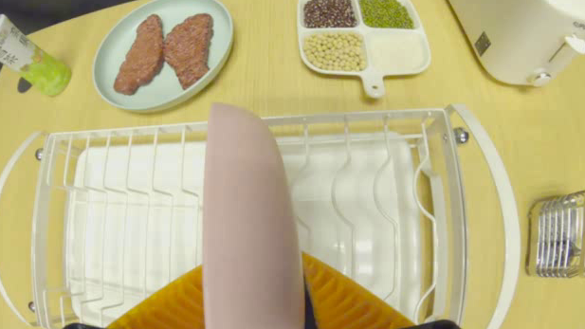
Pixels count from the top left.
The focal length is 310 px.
(1) Determine the distance from the tipped bottle seen at (18, 52) to the point at (336, 1).
(a) 1.420 m
(b) 2.483 m
(c) 0.813 m
(d) 0.465 m
Solution: d
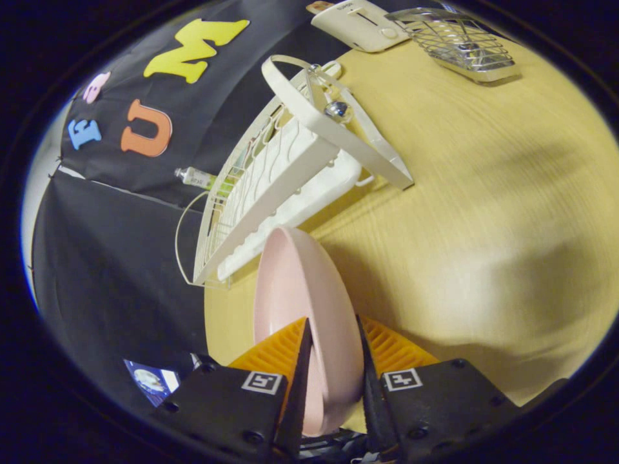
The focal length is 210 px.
(2) Determine the distance from the point at (368, 241) to the small tube seen at (196, 178).
(a) 1.046 m
(b) 0.597 m
(c) 1.831 m
(d) 0.341 m
Solution: b
